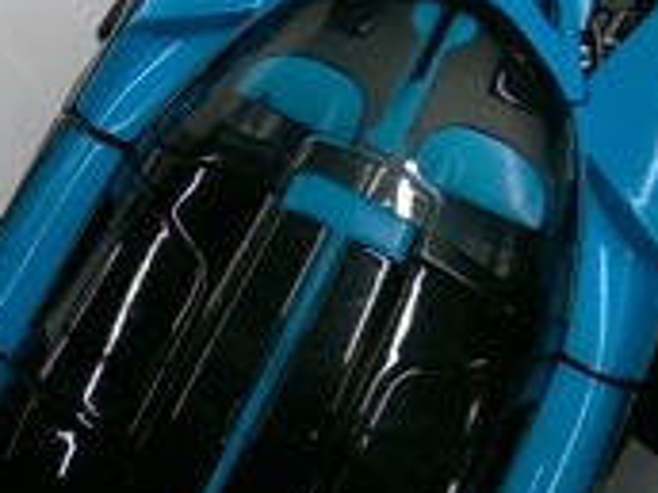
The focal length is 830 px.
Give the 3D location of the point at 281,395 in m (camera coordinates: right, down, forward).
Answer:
(-0.004, 0.012, 0.067)

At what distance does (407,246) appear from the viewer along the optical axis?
71 mm

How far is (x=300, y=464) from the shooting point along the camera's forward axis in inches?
2.64

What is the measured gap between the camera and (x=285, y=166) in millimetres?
71

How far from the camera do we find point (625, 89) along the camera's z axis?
0.264 feet

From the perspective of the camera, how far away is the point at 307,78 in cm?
7.5

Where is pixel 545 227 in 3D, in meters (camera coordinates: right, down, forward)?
(0.018, -0.002, 0.076)

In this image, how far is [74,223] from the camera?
7.2cm

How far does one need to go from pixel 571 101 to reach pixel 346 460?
3.8 cm

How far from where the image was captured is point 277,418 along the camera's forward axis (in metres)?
0.07

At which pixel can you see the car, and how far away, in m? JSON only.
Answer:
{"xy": [365, 135], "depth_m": 0.073}

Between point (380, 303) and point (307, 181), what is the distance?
0.01m

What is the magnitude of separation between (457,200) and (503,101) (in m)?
0.01

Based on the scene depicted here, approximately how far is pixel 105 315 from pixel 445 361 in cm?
2.8

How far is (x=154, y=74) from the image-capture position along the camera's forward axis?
76 mm
